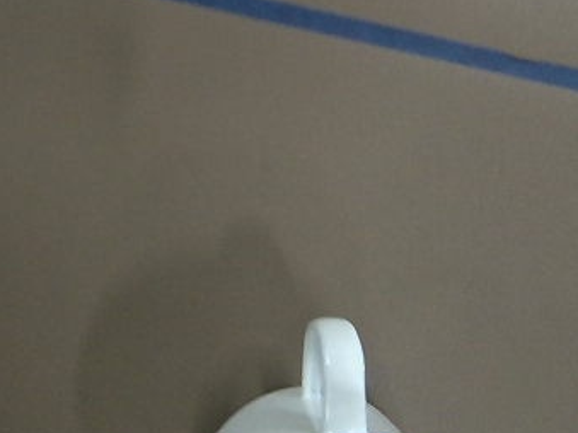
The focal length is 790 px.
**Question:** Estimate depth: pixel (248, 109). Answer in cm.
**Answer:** 33.9 cm

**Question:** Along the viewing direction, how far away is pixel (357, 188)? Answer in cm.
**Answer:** 34.6 cm

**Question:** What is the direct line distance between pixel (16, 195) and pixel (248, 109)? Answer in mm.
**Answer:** 105 mm

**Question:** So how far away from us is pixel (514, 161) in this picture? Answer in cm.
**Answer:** 35.5 cm

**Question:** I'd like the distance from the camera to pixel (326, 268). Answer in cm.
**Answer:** 34.5 cm

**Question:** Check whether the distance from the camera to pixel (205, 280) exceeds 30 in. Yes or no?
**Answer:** no

